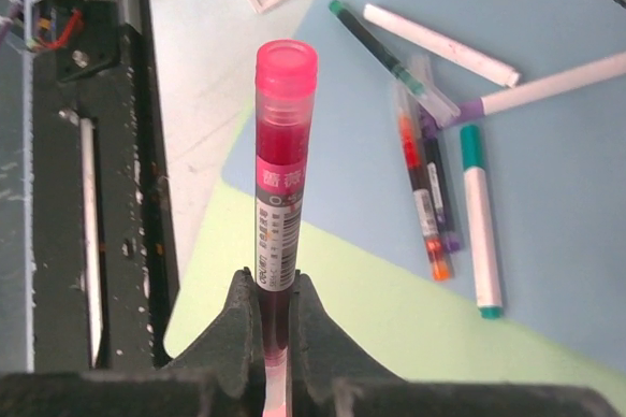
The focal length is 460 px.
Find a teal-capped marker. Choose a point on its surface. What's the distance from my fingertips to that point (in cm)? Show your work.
Where the fingertips would meet: at (276, 281), depth ≈ 14.9 cm
Teal-capped marker: at (488, 292), depth ≈ 26.7 cm
Forward = object depth - fingertip depth = 26.7 - 14.9 = 11.8 cm
Right of the fingertips ≈ 12.1 cm
Down from the fingertips ≈ 2.0 cm
Straight-line distance = √(forward² + right² + down²) = √(11.8² + 12.1² + 2.0²) = 17.0 cm
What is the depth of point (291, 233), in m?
0.098
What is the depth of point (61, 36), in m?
0.450
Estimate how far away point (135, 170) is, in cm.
39.8
